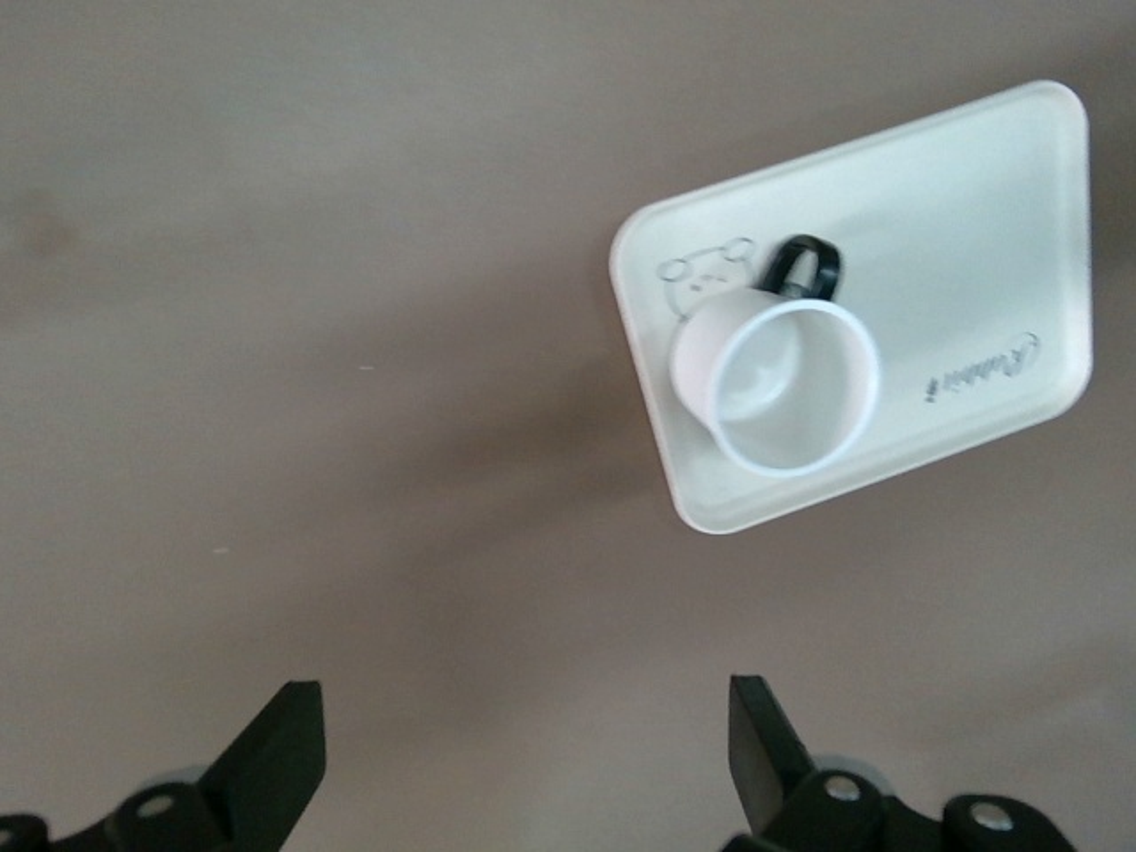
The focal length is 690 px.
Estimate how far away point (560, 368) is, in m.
0.420
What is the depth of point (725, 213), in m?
0.405
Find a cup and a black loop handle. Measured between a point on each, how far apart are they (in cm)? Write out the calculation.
Cup: pixel (774, 371), depth: about 44.5 cm
Black loop handle: pixel (826, 276), depth: about 40.5 cm
Gap across the image: about 5.6 cm
Depth gap = 44.5 - 40.5 = 4.0 cm
Straight-line distance = sqrt(gap across the image^2 + depth gap^2) = sqrt(5.6^2 + 4.0^2) = 6.9 cm
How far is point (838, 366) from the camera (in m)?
0.403
